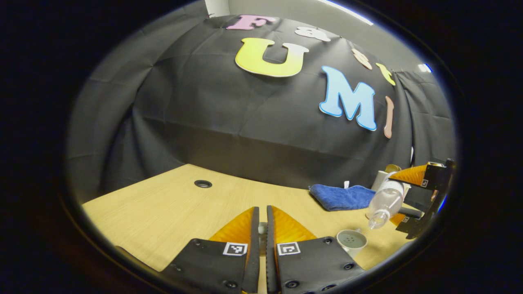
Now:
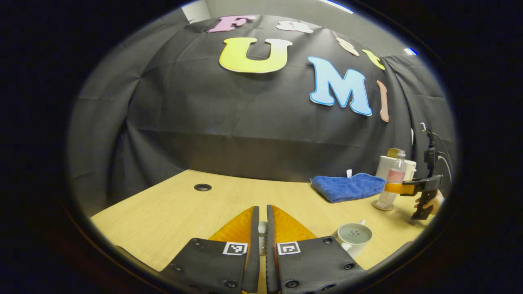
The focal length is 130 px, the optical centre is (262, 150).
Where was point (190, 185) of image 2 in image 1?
[190, 180]
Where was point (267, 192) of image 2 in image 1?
[267, 195]
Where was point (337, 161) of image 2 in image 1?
[337, 171]
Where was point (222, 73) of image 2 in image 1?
[237, 72]
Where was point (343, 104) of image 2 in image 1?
[350, 117]
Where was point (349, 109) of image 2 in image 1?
[355, 122]
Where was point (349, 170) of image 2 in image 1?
[346, 182]
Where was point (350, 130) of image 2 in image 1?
[353, 142]
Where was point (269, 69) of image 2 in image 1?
[284, 73]
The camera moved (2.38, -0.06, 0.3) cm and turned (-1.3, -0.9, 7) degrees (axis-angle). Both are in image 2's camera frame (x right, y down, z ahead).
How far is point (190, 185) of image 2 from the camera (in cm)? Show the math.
Match in image 1: (190, 180)
Lens distortion: too large to triangulate
Estimated depth ≈ 35.7 cm
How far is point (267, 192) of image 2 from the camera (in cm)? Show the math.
Match in image 1: (267, 195)
Lens distortion: too large to triangulate
Estimated depth ≈ 39.8 cm
